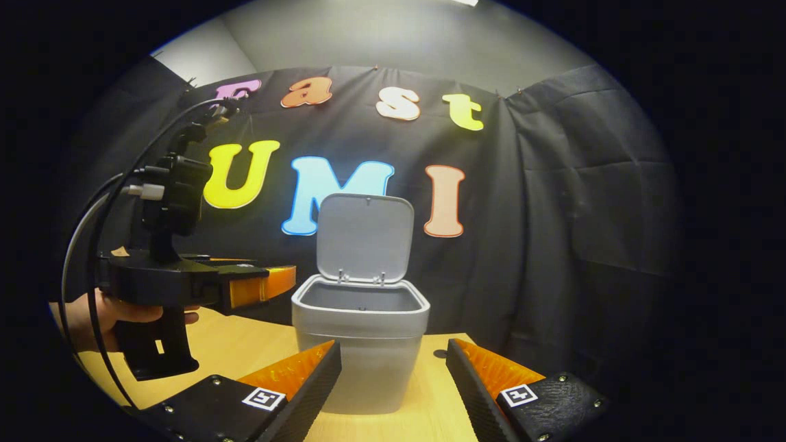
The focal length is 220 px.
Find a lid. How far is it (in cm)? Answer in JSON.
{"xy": [364, 221], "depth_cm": 42.8}
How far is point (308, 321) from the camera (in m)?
0.256
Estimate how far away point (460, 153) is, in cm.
76.4
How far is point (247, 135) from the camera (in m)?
0.585
